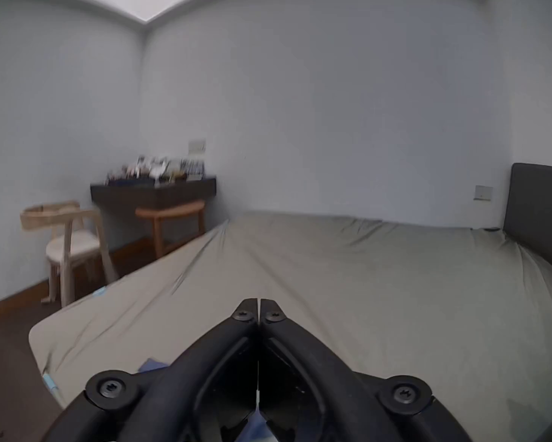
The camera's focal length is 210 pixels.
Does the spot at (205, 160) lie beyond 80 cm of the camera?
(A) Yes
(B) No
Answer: A
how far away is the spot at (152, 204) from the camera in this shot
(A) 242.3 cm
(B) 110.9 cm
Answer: B
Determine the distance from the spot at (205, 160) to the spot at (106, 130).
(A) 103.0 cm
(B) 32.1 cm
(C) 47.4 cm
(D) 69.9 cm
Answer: A
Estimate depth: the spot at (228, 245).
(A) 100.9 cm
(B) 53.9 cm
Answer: A
